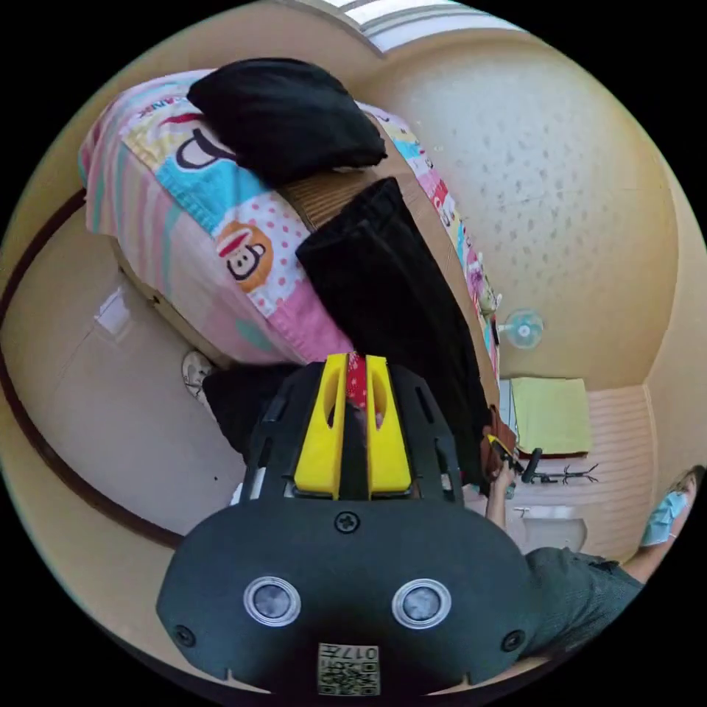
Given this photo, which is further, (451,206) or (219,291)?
(451,206)

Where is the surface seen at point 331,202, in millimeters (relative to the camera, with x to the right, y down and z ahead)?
(-38, -242, 263)

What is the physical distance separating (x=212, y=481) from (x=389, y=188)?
99.9 centimetres

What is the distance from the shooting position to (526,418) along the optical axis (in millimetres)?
1579

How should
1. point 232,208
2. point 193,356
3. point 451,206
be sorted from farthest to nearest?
point 451,206
point 193,356
point 232,208

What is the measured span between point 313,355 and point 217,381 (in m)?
0.33

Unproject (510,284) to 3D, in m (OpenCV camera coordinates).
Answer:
(1.225, -0.612, 1.326)

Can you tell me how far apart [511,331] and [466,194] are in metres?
1.08

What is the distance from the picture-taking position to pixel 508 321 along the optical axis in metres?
1.41

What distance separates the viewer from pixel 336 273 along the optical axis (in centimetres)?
20.8

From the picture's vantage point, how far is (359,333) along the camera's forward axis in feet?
0.85

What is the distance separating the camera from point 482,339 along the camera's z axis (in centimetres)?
101.9

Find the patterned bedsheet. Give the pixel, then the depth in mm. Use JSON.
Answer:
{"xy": [221, 228], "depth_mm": 147}

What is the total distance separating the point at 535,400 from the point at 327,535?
243.1 centimetres

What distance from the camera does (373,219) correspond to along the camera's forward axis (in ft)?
0.84

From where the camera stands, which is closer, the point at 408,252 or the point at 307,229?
the point at 307,229

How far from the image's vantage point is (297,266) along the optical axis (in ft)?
0.68

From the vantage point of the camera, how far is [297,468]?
0.07m
